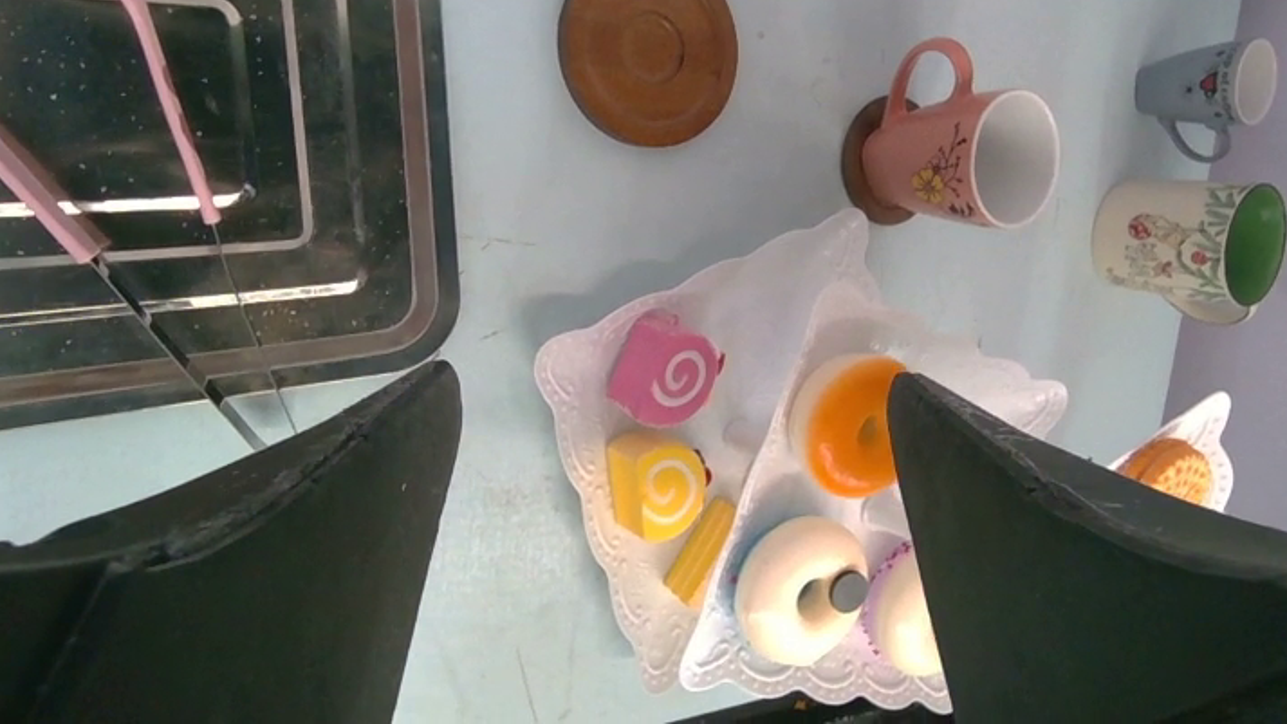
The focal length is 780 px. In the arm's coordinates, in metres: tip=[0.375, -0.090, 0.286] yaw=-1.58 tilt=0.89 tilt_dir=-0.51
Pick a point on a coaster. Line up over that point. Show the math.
Coaster: pixel (645, 20)
Going straight down, the gripper lands at: (390, 265)
Gap right in the image ≈ 0.141 m
Gap up in the image ≈ 0.131 m
Image right, in the arm's axes = (cos(yaw), sin(yaw)) = (cos(-1.58), sin(-1.58)) = (-0.009, -1.000)
Image up, in the arm's axes = (-sin(yaw), cos(yaw)) = (1.000, -0.009)
Move = gap right × image right + gap up × image up = 0.141 × (-0.009, -1.000) + 0.131 × (1.000, -0.009) = (0.130, -0.142) m
New position = tip + move = (0.375, -0.090) + (0.130, -0.142) = (0.505, -0.232) m
Length of the move = √(0.130² + (-0.142)²) = 0.193 m
Lined up before moving (within 0.02 m)? 0.193 ≥ 0.02, so no
